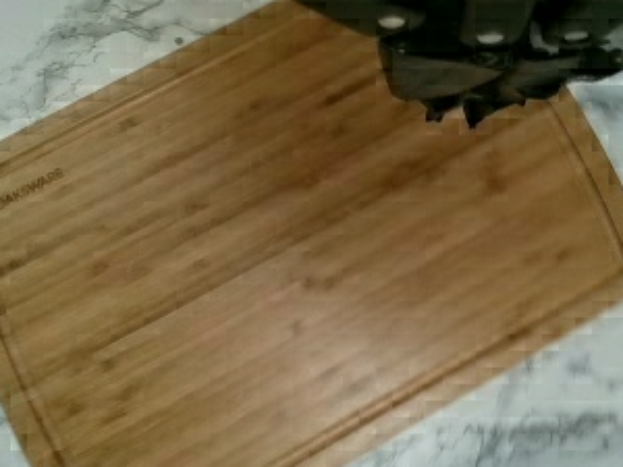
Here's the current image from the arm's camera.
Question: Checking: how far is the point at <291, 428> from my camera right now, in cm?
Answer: 40.6

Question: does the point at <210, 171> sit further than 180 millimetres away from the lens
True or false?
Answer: True

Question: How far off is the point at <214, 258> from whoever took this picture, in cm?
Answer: 42.6

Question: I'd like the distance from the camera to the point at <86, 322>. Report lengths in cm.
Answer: 42.4

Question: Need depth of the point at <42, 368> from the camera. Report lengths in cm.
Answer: 42.1

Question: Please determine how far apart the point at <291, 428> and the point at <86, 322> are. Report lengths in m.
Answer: 0.149

